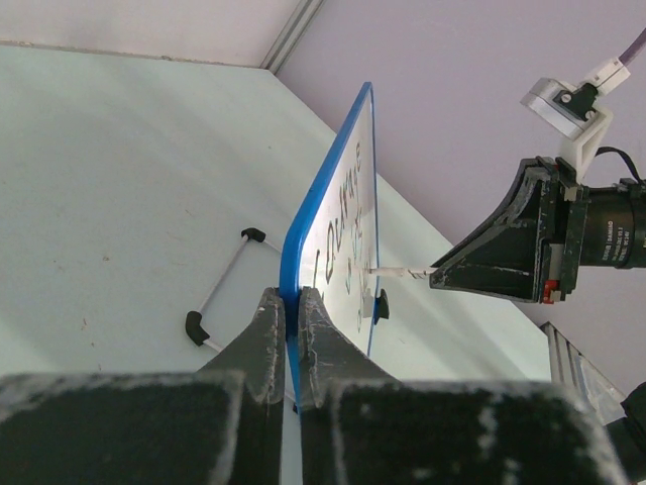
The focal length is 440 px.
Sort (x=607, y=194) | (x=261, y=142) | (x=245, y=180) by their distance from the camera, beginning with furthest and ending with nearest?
(x=261, y=142) → (x=245, y=180) → (x=607, y=194)

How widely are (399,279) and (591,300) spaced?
431 mm

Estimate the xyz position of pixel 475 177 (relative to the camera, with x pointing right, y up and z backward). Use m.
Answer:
(0.268, 0.115, -0.778)

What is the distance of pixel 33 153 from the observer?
1.076 feet

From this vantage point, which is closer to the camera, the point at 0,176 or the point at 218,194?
the point at 0,176

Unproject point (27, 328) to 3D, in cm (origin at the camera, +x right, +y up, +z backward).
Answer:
(-16.9, -4.9, -23.8)

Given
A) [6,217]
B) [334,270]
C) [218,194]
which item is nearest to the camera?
[334,270]

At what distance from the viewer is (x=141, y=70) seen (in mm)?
523

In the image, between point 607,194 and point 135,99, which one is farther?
point 135,99

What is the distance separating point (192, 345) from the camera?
0.30 meters

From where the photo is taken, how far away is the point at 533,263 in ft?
1.10

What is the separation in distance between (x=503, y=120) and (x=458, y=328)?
0.37 m

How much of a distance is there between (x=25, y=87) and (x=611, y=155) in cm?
77.9

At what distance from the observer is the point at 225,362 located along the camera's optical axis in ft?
0.28

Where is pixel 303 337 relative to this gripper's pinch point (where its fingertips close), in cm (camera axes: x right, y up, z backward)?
(0.5, -0.2, 5.0)

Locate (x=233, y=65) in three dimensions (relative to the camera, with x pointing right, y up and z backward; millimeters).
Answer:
(-157, 309, -749)

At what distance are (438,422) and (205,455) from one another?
0.02 meters

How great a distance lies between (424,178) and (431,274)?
1.564 ft

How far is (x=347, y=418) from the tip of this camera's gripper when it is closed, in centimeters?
11.6

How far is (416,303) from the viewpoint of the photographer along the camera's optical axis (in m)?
0.55

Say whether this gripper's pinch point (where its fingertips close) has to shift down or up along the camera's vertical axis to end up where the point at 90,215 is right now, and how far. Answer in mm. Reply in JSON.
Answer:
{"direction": "up", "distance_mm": 40}

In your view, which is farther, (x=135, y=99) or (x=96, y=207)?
(x=135, y=99)

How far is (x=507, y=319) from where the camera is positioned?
709 mm

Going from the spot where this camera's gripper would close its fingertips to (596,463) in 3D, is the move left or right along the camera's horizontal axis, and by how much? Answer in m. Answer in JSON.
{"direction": "right", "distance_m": 0.029}

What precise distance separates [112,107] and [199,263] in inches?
8.07

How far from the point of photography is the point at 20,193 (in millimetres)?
296

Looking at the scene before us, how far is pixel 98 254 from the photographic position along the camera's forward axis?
302 millimetres
